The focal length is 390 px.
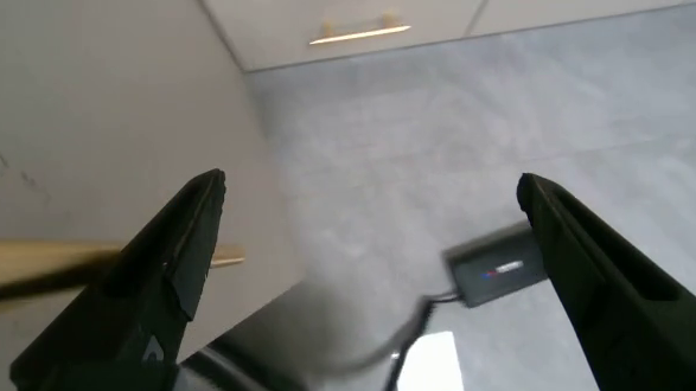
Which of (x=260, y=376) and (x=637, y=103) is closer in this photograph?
(x=260, y=376)

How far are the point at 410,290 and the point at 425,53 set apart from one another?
1.588 ft

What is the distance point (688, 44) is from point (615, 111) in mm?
222

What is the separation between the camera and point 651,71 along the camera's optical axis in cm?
79.3

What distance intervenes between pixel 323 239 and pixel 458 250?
0.851 ft

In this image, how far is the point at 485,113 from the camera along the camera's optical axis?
0.785 m

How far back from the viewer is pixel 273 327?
0.739 metres

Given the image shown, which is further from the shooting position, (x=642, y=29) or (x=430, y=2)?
(x=642, y=29)

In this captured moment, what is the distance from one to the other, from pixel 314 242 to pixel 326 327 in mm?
162

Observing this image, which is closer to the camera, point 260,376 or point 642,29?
point 260,376

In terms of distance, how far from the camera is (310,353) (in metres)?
0.727

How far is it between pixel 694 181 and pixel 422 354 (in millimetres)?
643

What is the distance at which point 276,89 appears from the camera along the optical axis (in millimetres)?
807

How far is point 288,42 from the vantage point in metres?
0.615

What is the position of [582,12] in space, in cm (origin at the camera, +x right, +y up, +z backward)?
(42.2, 33.0, -69.2)

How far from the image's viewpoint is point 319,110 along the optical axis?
798mm

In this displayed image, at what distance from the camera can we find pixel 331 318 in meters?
0.735

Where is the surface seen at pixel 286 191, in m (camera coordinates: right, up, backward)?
(-0.123, 0.009, -0.776)

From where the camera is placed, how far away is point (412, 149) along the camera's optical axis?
778mm

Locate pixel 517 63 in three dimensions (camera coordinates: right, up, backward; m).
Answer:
(0.351, 0.274, -0.801)

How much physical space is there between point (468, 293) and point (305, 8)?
539 millimetres
